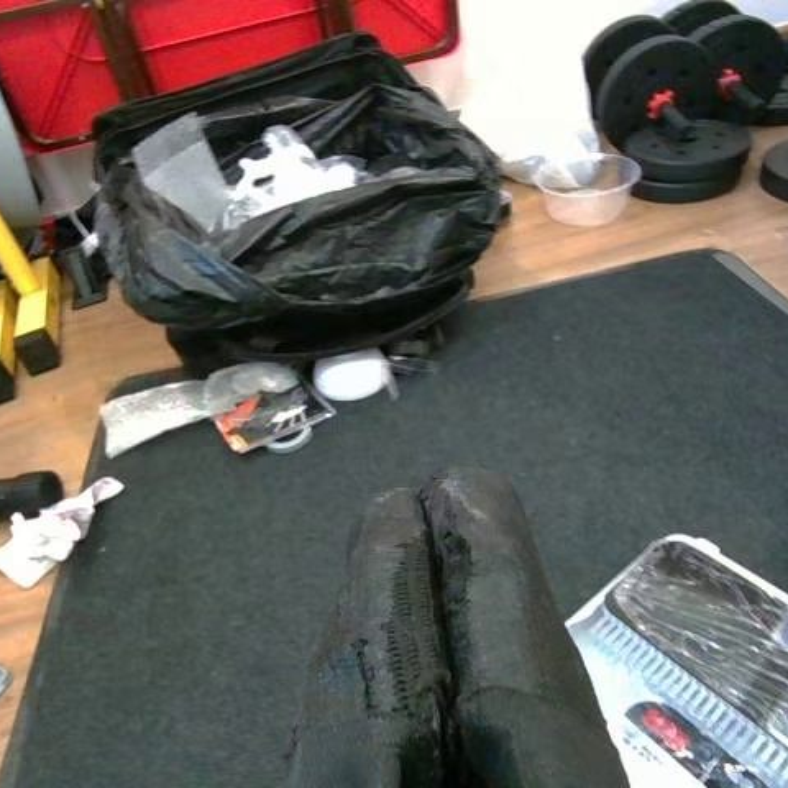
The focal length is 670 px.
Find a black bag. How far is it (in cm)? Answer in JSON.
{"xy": [339, 271], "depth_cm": 80.2}
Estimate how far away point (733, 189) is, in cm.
109.2
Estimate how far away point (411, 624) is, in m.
0.07
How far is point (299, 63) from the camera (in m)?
0.98
